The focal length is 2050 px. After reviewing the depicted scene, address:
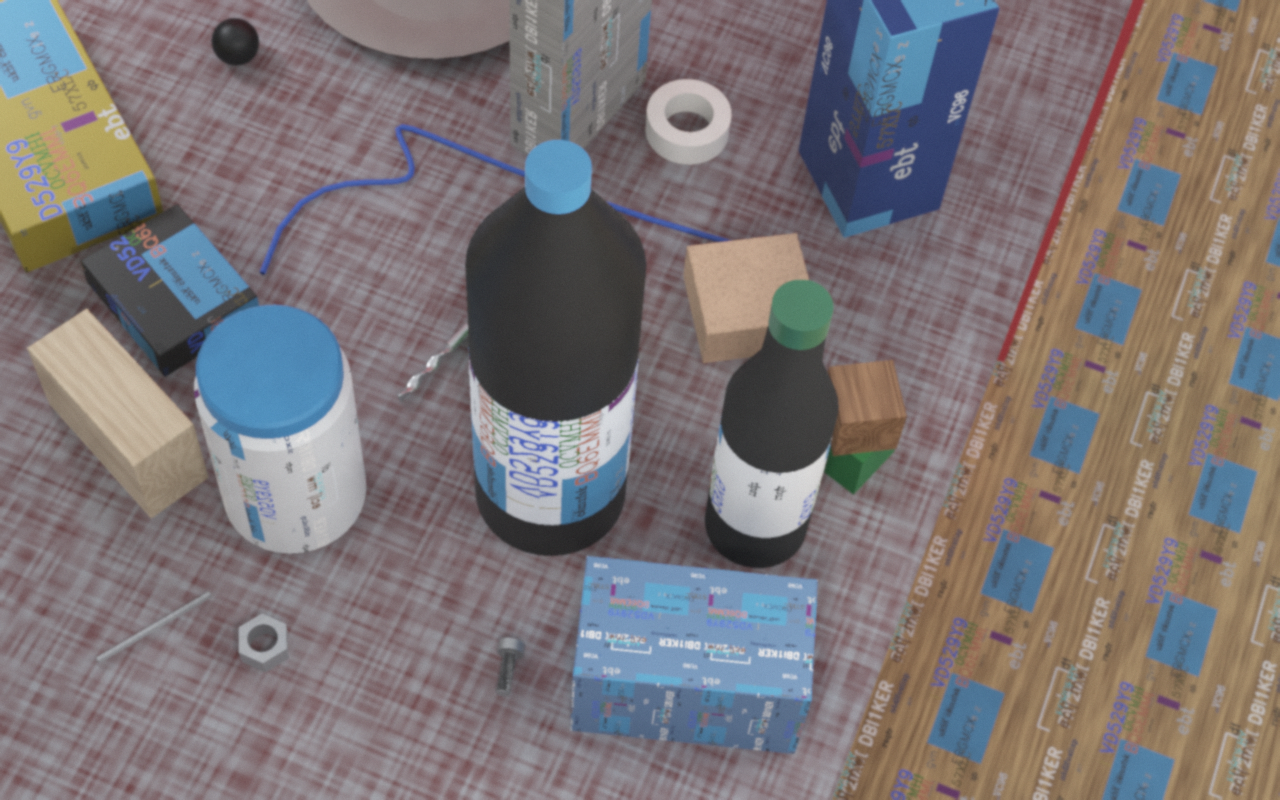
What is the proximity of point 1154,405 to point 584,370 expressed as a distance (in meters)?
1.310

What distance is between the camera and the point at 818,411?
1046mm

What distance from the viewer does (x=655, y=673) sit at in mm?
1055

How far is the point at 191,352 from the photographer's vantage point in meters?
1.218

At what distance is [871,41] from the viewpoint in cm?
115.5

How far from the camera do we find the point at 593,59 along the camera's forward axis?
1251mm

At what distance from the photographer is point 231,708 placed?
111.6 centimetres

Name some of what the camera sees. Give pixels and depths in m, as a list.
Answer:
- bottle (553,356): 0.984 m

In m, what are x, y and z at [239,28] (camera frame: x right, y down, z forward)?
(-0.258, -0.239, 1.318)

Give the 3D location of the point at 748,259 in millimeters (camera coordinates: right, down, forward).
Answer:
(66, -85, 1241)

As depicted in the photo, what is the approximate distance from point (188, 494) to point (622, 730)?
289mm

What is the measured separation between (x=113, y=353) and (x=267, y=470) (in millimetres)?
143

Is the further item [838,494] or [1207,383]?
[1207,383]

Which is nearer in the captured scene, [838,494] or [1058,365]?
[838,494]

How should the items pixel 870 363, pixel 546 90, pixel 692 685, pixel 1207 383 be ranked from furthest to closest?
pixel 1207 383
pixel 546 90
pixel 870 363
pixel 692 685

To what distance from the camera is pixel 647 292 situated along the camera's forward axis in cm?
126.6

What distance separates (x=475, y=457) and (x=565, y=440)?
9.6cm

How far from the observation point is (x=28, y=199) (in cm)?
122.8
